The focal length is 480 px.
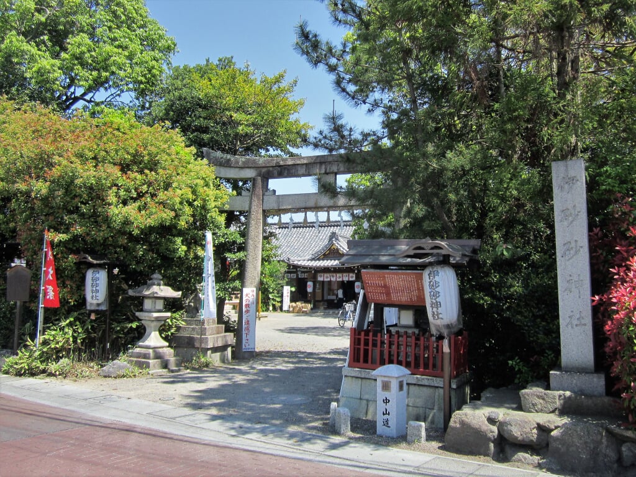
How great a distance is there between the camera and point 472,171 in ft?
30.1

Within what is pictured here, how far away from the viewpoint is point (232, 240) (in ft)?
47.9

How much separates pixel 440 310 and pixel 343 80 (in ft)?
17.7

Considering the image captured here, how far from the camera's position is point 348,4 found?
32.5 ft

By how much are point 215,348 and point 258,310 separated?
1227 cm

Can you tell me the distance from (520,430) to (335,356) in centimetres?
952

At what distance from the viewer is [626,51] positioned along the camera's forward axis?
8648 millimetres

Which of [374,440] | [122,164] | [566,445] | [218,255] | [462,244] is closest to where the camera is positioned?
[566,445]

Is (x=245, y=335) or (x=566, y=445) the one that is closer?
(x=566, y=445)

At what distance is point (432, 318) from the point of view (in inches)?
301

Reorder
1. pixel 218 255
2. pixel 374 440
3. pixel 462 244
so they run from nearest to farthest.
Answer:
pixel 374 440
pixel 462 244
pixel 218 255

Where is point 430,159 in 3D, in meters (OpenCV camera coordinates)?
(2.10, -1.47, 8.95)

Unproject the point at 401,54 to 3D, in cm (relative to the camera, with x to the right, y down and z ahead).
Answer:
(168, -369, 967)

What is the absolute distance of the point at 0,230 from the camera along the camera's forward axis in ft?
46.9

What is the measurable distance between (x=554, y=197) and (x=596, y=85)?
2.36 m

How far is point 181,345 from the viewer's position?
42.0 feet

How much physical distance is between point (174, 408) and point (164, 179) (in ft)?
20.2

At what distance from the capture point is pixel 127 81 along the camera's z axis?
23453 millimetres

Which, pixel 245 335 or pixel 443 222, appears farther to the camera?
pixel 245 335

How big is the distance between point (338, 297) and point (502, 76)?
29333mm

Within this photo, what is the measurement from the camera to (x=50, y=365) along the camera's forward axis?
11.2 metres

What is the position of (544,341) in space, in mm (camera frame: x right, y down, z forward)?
(3427, 1566, 7285)
